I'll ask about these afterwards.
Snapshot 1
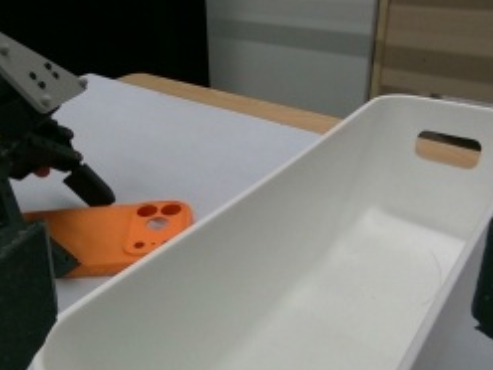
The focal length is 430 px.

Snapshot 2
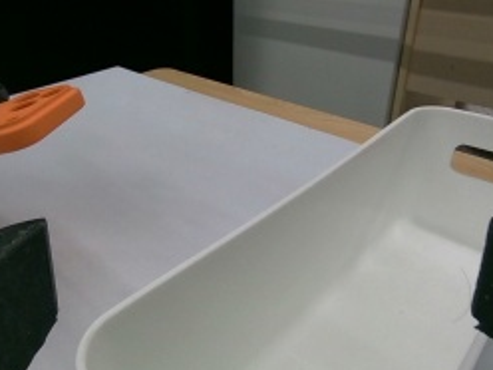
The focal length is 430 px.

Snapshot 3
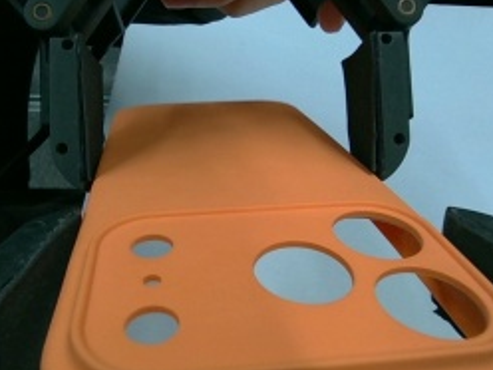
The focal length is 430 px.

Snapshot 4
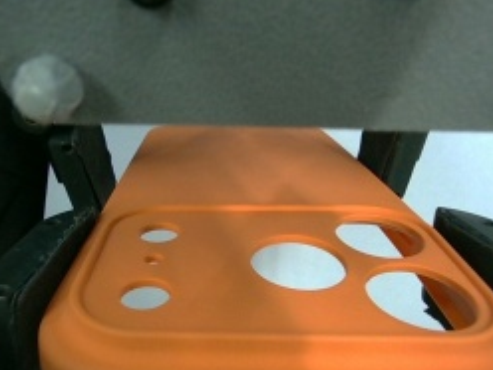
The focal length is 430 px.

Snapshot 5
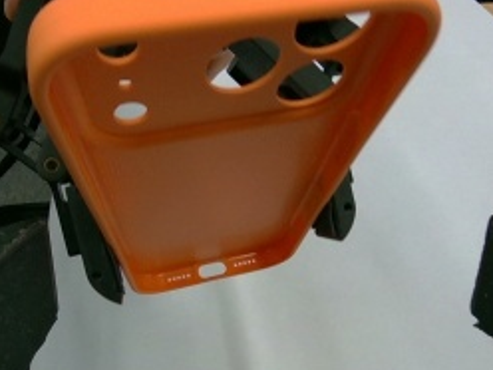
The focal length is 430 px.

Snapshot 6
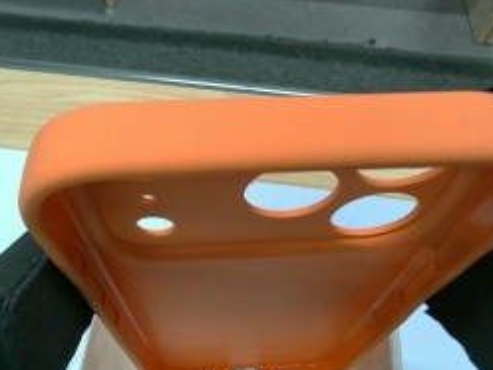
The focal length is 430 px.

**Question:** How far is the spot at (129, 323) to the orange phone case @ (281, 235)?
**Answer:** Approximately 0.048m.

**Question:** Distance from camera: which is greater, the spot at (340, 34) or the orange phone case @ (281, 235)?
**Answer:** The spot at (340, 34).

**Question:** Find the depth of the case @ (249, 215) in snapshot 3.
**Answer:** Approximately 0.085m.

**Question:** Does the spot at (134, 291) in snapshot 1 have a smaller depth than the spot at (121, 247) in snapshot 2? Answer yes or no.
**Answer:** Yes.

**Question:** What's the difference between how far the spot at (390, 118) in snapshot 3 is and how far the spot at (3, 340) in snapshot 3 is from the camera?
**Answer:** Approximately 0.060m.

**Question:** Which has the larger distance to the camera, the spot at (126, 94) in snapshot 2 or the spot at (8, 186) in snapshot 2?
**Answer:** The spot at (126, 94) in snapshot 2.

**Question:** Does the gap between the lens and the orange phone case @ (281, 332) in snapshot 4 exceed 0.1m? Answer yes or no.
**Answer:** No.

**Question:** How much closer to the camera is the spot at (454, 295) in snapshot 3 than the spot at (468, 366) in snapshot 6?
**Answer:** 0.140m.

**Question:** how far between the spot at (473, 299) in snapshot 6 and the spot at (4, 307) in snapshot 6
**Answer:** Approximately 0.082m.

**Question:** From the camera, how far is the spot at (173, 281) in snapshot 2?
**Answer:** Approximately 0.157m.

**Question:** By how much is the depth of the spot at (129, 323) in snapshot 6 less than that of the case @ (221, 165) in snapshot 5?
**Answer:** 0.022m.

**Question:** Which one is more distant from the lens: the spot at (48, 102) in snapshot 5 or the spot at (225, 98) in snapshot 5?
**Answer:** The spot at (225, 98) in snapshot 5.

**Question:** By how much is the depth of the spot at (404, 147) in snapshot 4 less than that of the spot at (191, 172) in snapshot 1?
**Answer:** 0.291m.

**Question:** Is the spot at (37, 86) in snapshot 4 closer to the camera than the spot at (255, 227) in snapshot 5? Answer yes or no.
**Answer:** Yes.

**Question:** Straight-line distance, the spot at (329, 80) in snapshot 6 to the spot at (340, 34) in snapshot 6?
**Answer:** Approximately 0.207m.

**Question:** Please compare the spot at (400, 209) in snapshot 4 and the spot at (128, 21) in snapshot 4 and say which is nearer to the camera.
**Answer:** The spot at (128, 21) in snapshot 4.

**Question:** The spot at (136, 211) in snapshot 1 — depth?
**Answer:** Approximately 0.339m.

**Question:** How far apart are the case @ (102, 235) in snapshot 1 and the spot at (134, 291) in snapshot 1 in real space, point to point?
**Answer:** Approximately 0.170m.

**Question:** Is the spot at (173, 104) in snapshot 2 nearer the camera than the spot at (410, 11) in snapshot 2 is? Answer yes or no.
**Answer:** Yes.

